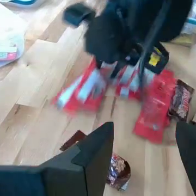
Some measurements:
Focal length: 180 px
How far from the camera would you say the brown bar at x=116, y=171 is? 0.221 meters.
camera to the spot at pixel x=146, y=135 distance pls Its depth is about 0.273 meters.
please estimate depth for the spot at pixel x=37, y=73 The camera is 0.360 meters from the spot at pixel x=37, y=73.
If I'm looking through this camera, how far away is the spot at pixel x=190, y=136? About 0.079 meters from the camera.
Nearer to camera: the spot at pixel x=187, y=42, or the spot at pixel x=139, y=184? Looks like the spot at pixel x=139, y=184.
How far is the spot at pixel x=46, y=19 from where the picture was taken? It's about 0.488 meters away.
